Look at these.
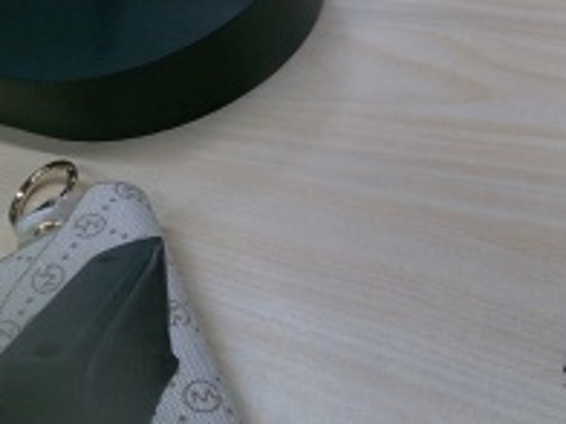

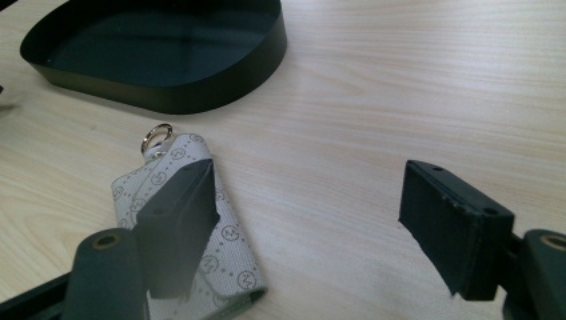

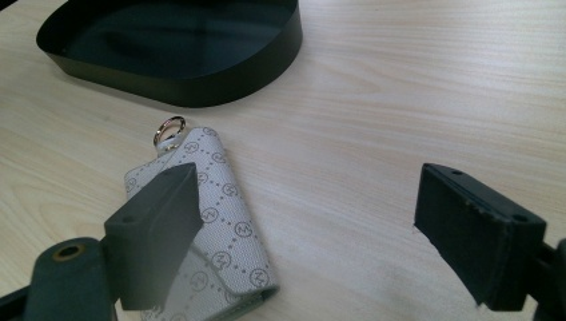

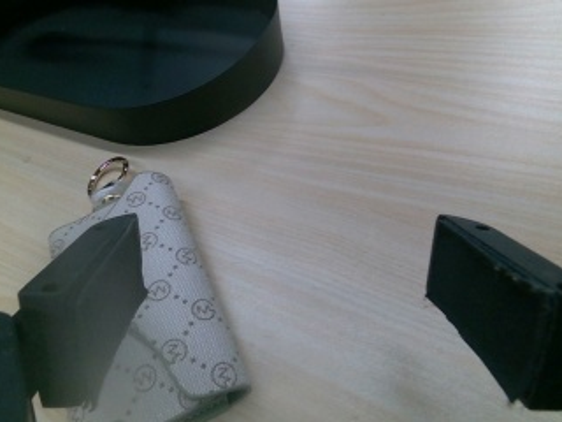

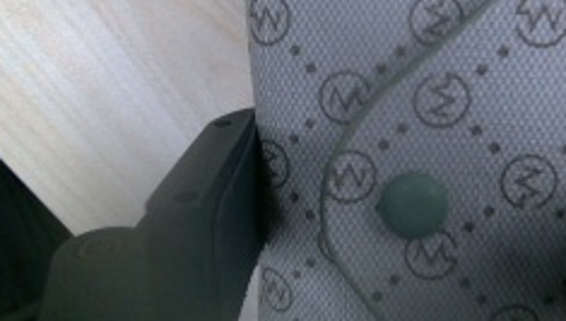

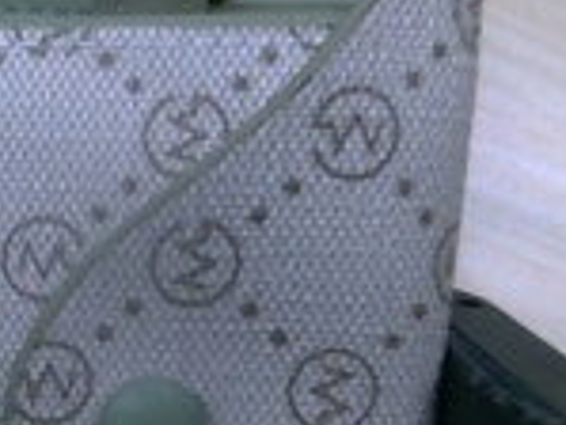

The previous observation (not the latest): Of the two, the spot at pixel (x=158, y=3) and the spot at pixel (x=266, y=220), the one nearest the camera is the spot at pixel (x=266, y=220).
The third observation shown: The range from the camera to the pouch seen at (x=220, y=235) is one hundred thirty-three millimetres.
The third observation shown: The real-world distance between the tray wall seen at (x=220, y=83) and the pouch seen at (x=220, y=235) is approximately one hundred seventeen millimetres.
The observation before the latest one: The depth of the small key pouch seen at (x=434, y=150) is seventy-five millimetres.
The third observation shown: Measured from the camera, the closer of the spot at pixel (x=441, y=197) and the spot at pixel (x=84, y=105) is the spot at pixel (x=441, y=197).
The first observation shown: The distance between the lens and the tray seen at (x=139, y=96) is two hundred seventeen millimetres.
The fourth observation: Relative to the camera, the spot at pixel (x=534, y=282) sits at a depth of sixty-nine millimetres.
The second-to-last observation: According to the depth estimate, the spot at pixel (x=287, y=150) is eighty-five millimetres from the camera.
